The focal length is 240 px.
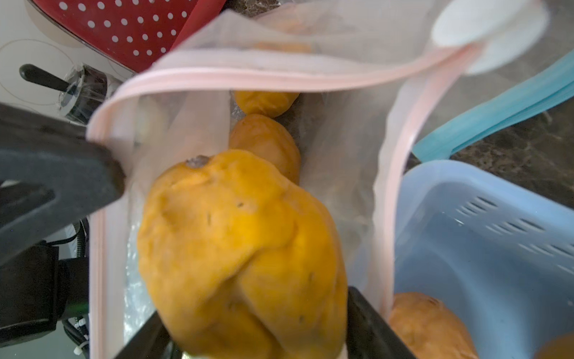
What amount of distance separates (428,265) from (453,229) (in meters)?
0.027

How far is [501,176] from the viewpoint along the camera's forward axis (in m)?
0.167

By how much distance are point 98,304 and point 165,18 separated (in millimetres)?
291

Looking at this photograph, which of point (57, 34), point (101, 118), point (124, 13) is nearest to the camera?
point (101, 118)

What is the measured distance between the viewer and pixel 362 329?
0.267 feet

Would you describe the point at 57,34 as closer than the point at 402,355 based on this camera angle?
No

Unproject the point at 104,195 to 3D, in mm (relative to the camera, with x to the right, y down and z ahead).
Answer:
(-53, 4, 64)

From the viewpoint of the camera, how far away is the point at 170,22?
264 millimetres

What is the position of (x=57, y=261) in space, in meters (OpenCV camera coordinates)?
(-0.259, 0.086, 0.250)

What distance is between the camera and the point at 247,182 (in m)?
0.068

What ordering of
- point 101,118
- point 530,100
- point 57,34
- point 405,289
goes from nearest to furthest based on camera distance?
point 101,118 < point 530,100 < point 405,289 < point 57,34

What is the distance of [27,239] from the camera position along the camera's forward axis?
0.209ft

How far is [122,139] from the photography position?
0.212 feet

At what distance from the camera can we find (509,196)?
0.319 feet

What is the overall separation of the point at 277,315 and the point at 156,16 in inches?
12.40

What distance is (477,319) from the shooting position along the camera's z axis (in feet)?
0.523

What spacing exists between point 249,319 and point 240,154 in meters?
0.043

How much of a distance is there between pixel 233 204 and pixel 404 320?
125 millimetres

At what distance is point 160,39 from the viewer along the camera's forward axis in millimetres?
267

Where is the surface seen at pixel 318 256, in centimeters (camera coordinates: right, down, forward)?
(0.8, 2.0, 7.0)

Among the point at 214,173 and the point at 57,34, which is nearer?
the point at 214,173

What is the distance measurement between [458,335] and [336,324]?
96 millimetres

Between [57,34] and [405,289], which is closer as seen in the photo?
[405,289]
